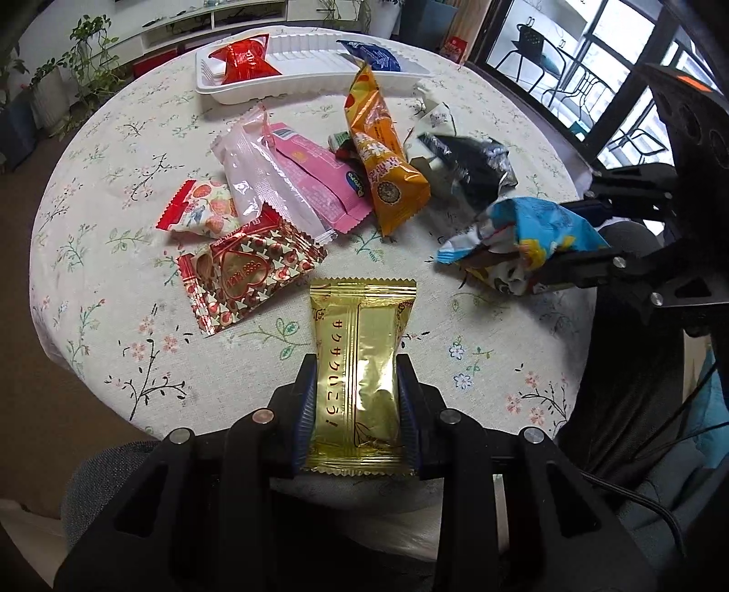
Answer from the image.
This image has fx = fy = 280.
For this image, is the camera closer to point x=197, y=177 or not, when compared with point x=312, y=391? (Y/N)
N

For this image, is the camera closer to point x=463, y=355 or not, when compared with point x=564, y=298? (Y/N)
Y

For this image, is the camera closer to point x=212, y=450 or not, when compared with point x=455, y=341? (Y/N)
Y

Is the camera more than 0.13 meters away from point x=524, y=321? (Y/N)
Y

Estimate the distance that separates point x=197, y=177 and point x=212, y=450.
around 0.195 meters

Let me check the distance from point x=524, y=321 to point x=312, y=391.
around 0.177 meters

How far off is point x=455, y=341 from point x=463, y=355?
around 0.011 meters

